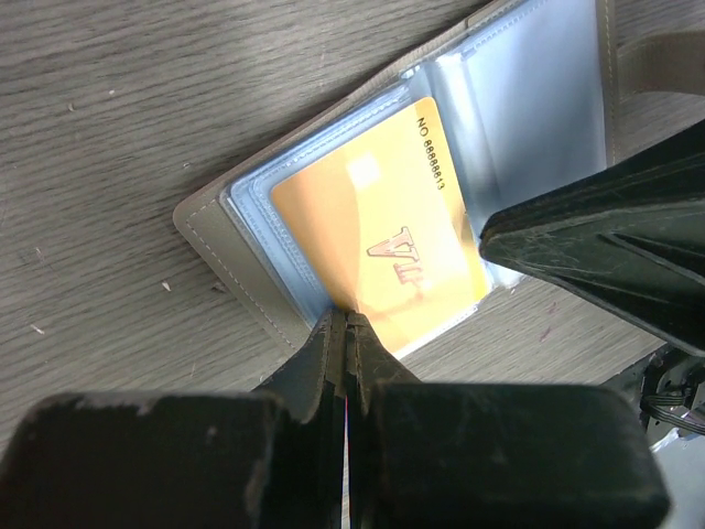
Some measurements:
Input: what depth is the yellow-orange credit card @ <375, 237> at
I need it in centimetres. A rough figure will do. Reply in plain English.
Output: Depth: 14 cm.
Input: the depth at point <585, 330>, in centimetres? A rough figure will do. Reply in plain English.
Output: Its depth is about 23 cm.
Input: Please give distance of the yellow-orange credit card @ <375, 237> from point <409, 301>. I need it in centimetres. A rough figure will do. Reply in plain English.
Output: Straight line: 3 cm.
Input: Between point <654, 282> and point <632, 400>, which is at greater depth? Reply in plain English.
Output: My answer is point <632, 400>.
Input: Check which of point <174, 493> and point <409, 301> is farther from the camera. Reply in plain English.
Output: The more distant is point <409, 301>.
Input: Is point <661, 121> nearer to the camera than point <372, 71>, or the other way round? Reply in plain English.
Output: Point <372, 71> sits closer.
Input: Point <661, 121> and point <174, 493>: distance, in centimetres? A rough figure will do. Reply in plain English.
Output: Around 23 cm.
